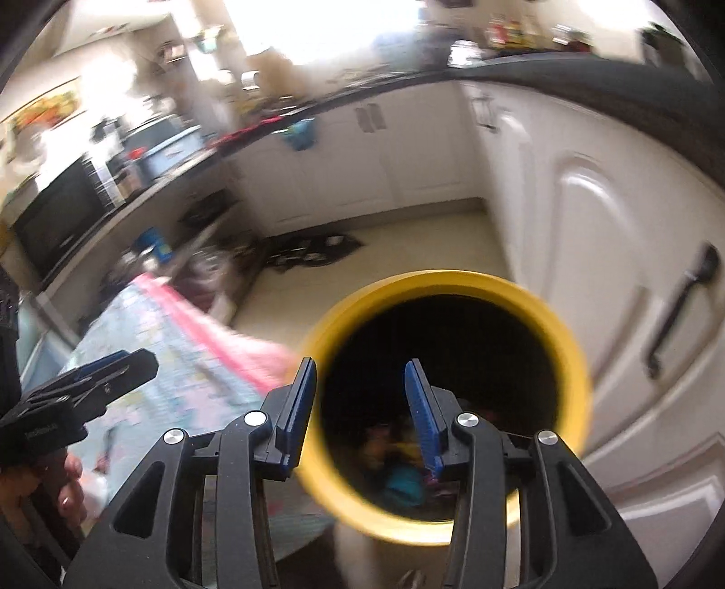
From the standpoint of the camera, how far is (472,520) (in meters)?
0.041

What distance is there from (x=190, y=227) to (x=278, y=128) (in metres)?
0.701

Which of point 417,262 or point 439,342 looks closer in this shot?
point 439,342

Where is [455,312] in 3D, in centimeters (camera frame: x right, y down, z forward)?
(10.9, 1.8, 30.8)

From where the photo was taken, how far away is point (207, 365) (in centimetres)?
25.2

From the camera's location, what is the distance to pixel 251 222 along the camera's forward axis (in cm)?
154.9

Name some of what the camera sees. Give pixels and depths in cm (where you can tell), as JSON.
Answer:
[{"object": "bin", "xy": [483, 347], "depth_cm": 31.4}, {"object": "black door handle", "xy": [672, 312]}]

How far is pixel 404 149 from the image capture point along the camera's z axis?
1134mm

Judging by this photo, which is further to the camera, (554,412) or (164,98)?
(164,98)

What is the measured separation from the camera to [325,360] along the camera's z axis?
0.895 ft

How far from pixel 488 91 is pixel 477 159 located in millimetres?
569

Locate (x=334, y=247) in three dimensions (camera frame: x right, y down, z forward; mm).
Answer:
(-140, -266, 1464)

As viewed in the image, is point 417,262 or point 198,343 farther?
point 417,262

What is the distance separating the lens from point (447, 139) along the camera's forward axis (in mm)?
1055

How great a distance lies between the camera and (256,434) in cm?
7.0

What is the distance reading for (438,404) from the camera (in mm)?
86

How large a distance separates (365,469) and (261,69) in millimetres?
2063

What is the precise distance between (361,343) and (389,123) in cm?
111.8
